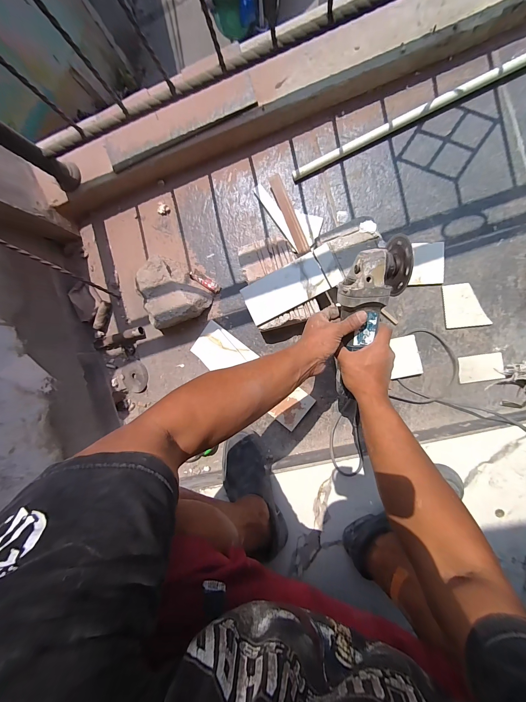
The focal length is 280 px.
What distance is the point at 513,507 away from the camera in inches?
22.21

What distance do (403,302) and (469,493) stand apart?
0.429m

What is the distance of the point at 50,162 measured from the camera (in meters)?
0.634

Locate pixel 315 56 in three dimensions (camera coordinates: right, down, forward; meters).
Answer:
(0.114, -0.635, 0.598)

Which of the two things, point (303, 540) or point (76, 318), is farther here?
point (76, 318)

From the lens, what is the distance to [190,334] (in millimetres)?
752

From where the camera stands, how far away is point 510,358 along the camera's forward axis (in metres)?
0.614

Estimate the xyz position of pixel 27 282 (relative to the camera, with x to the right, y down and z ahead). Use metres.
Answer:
(-0.548, -0.160, 0.645)

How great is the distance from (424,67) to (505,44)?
17.3cm

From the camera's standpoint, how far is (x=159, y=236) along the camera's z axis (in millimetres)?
748

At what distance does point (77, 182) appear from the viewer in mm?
695

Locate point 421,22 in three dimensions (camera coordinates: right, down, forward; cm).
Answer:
(32.6, -67.6, 57.1)

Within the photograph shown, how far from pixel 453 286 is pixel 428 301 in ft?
0.194

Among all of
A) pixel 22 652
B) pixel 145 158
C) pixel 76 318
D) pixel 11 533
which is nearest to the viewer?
pixel 22 652

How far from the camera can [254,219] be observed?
2.301 feet

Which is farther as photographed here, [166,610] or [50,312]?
[50,312]

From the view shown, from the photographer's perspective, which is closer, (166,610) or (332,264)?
(166,610)

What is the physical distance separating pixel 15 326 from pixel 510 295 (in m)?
1.086

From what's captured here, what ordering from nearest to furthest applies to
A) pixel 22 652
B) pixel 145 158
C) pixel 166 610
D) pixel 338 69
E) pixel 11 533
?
1. pixel 22 652
2. pixel 11 533
3. pixel 166 610
4. pixel 338 69
5. pixel 145 158

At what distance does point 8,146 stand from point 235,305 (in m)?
0.549

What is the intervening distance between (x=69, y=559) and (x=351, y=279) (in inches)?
17.80

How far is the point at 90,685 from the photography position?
0.386 feet

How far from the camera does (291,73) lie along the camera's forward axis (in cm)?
60.7
